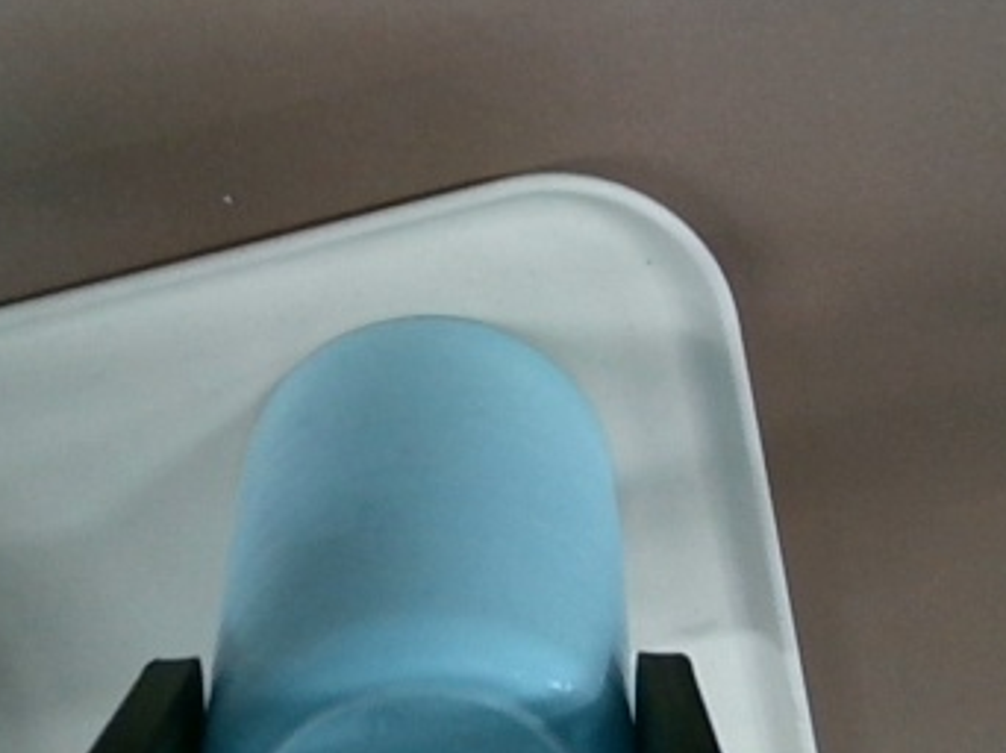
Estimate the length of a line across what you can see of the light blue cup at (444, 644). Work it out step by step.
True span ≈ 5.4 cm
Edges: (216, 644), (628, 644)
Span in the image = 628 - 216 = 412 px
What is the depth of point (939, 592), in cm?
23.6
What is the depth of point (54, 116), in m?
0.197
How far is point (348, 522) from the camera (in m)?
0.156
